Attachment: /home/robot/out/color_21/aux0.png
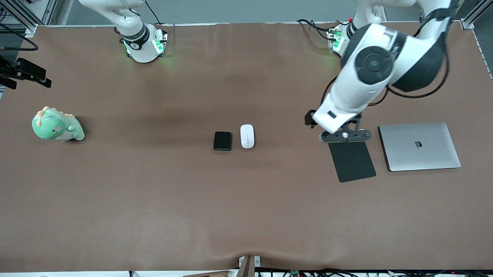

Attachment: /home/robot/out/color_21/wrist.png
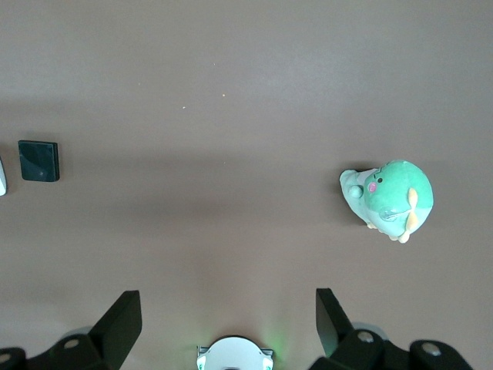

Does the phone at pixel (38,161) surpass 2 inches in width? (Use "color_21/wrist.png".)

Yes.

